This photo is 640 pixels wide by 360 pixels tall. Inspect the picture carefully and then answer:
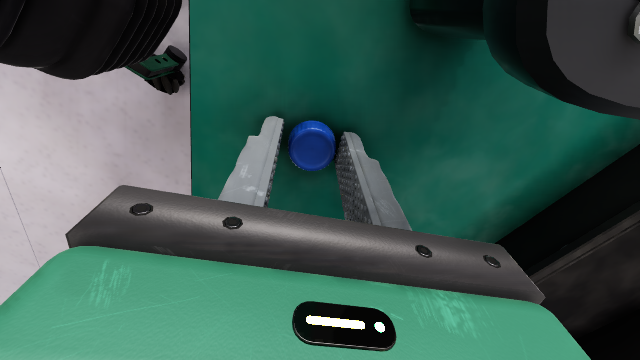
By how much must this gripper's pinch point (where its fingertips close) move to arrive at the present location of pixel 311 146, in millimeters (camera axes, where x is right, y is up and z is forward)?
(1, -4, -8)

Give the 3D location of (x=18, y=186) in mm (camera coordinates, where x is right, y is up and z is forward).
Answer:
(-1214, -26, 1124)

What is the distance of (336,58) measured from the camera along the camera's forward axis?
0.531ft

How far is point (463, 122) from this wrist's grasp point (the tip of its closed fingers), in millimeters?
102

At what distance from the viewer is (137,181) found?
1.134 m

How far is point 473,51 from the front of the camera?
0.535ft

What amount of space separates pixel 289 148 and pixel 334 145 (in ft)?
0.093

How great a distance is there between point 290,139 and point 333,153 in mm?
29

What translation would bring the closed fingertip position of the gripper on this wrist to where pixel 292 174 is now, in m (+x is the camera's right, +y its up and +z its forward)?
(-0.013, -0.021, 0.016)

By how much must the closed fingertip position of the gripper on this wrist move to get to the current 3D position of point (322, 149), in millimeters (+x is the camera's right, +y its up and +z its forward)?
(8, -6, -7)

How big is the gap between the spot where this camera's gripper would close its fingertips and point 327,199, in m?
0.050

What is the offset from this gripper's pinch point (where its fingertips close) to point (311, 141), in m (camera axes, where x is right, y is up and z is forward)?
(0.001, -0.001, -0.010)

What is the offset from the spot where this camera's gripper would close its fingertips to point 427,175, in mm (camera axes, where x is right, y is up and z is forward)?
(85, -22, 21)

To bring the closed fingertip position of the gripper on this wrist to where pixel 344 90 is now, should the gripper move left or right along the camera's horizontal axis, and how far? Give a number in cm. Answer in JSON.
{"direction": "right", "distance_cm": 2.1}

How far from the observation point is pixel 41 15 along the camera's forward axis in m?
0.367

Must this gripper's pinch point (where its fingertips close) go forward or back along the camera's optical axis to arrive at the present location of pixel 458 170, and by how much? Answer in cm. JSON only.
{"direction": "forward", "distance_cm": 2.0}

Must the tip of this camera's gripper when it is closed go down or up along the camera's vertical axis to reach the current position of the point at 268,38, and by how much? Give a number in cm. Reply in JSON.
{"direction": "up", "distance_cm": 5.4}

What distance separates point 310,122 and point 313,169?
0.100 ft

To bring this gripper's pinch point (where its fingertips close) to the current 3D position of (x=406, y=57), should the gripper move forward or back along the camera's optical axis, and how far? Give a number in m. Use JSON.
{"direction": "back", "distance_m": 0.021}

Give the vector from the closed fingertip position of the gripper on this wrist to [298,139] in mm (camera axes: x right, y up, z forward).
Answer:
(-7, 0, -11)
